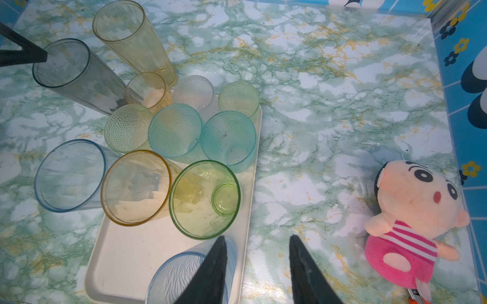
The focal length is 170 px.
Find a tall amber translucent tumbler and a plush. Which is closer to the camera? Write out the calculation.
Tall amber translucent tumbler: at (122, 26), depth ≈ 30.4 cm
Plush: at (418, 197), depth ≈ 24.6 cm
Comparison: 24.6 < 30.4
Answer: plush
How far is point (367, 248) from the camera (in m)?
0.287
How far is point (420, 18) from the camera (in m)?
0.447
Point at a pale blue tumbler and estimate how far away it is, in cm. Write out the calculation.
Pixel: (229, 134)
Endpoints: (205, 124), (255, 152)
Span in the image = √((255 − 205)² + (152 − 124)²) = 57 px
Actual span ≈ 8.2 cm
Distance = focal length × actual span ÷ span in the image = 170 × 8.2 ÷ 57 = 24.5 cm
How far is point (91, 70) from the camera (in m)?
0.259
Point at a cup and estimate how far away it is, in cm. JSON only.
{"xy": [73, 168], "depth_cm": 21.5}
